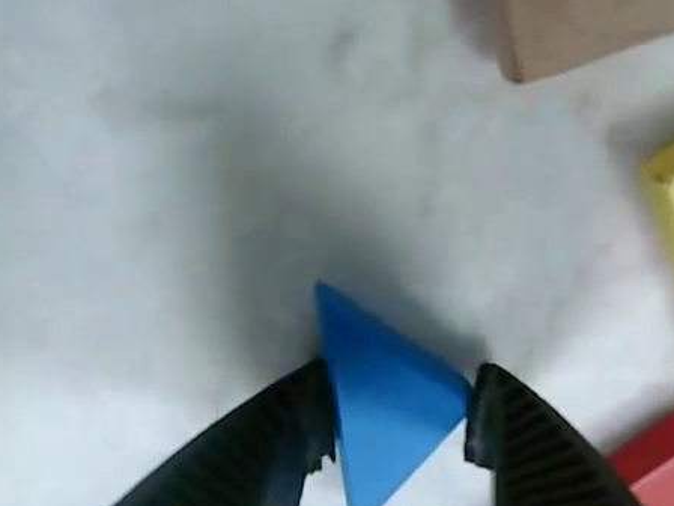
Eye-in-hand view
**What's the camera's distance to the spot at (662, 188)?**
10.2 cm or so.

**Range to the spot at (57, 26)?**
Maybe 9.0 cm.

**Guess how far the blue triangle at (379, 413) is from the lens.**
Its depth is about 10.8 cm.

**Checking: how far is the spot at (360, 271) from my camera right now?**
10.9 cm.

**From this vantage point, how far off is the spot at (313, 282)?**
Roughly 10.8 cm from the viewpoint.

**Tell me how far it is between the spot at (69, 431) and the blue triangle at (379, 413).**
That's roughly 5.2 cm.

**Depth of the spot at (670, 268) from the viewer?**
I'd say 11.5 cm.

